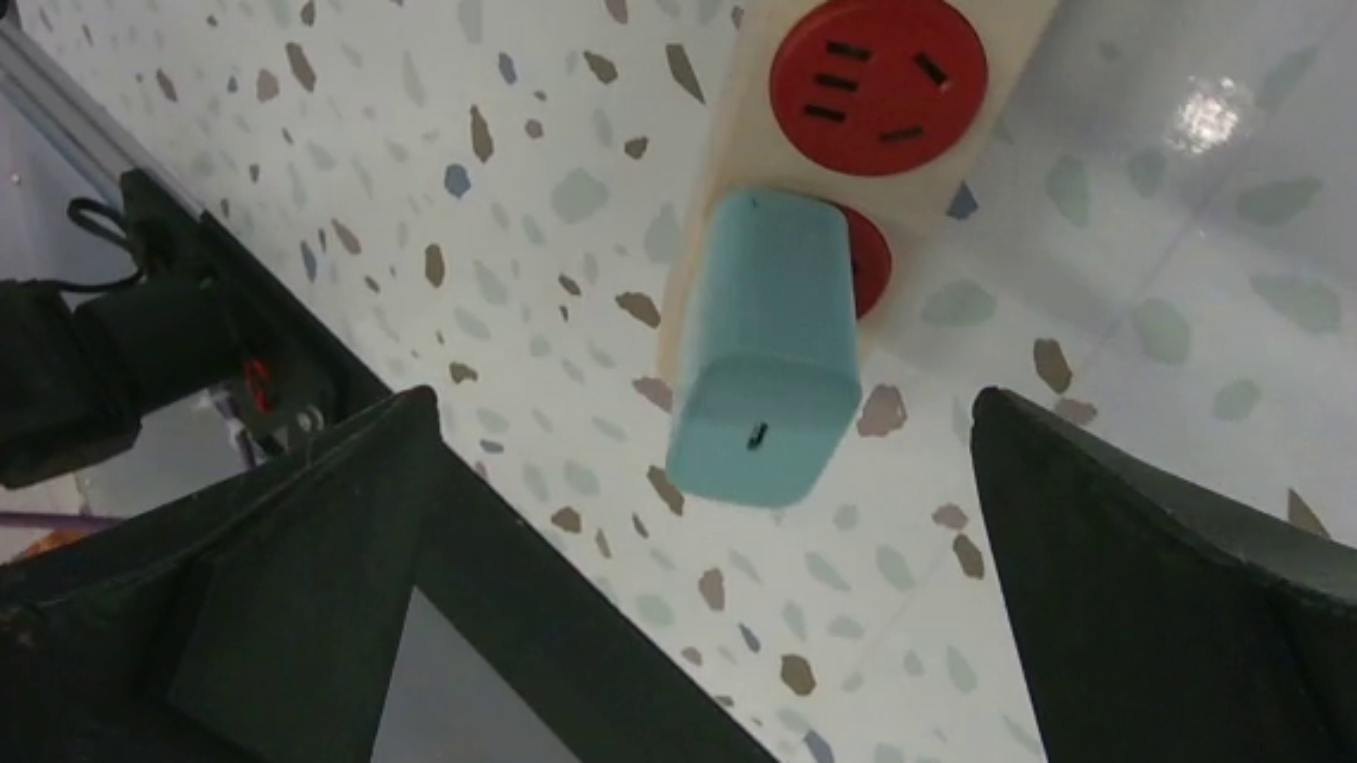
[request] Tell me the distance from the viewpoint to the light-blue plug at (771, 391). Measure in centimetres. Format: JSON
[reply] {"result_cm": 15.2}
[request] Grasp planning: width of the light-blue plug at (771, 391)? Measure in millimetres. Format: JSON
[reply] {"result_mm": 29}
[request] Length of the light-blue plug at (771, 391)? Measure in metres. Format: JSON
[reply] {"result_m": 0.058}
